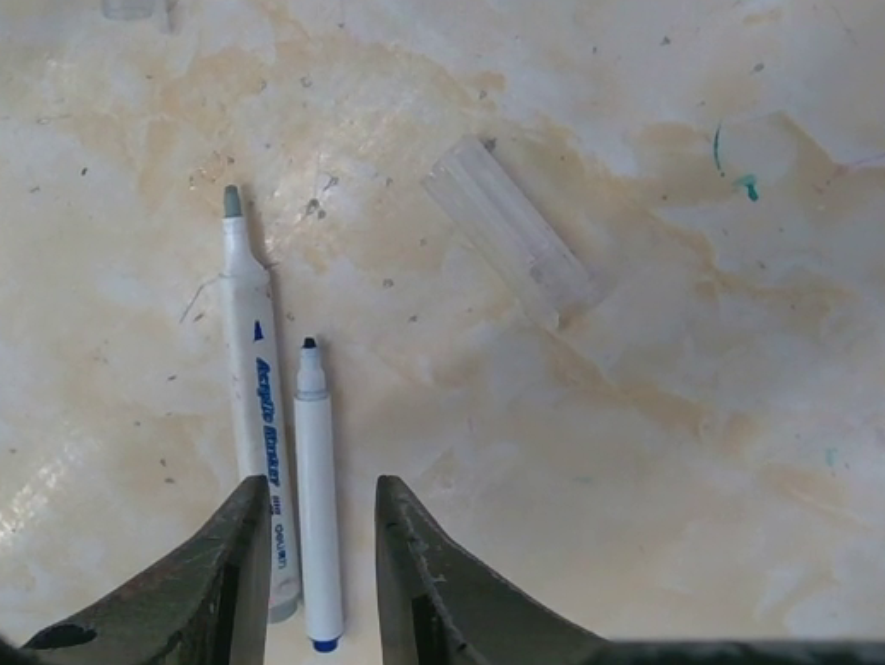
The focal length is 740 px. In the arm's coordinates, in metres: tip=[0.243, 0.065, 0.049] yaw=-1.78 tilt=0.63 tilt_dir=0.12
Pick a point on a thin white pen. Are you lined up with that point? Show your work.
Thin white pen: at (310, 394)
Going straight down, the gripper lands at: (362, 430)
Offset right in the image ~ -0.012 m
Offset up in the image ~ 0.010 m
Image right, in the arm's axes = (cos(yaw), sin(yaw)) = (cos(-1.78), sin(-1.78)) = (-0.208, -0.978)
Image up, in the arm's axes = (-sin(yaw), cos(yaw)) = (0.978, -0.208)
Move = offset right * image right + offset up * image up = -0.012 * (-0.208, -0.978) + 0.010 * (0.978, -0.208) = (0.012, 0.010) m
Target = tip + move = (0.243, 0.065) + (0.012, 0.010) = (0.255, 0.075) m
Distance to move = sqrt(0.012**2 + 0.010**2) = 0.016 m
Lined up (within 0.02 m)? 0.016 < 0.02, so yes
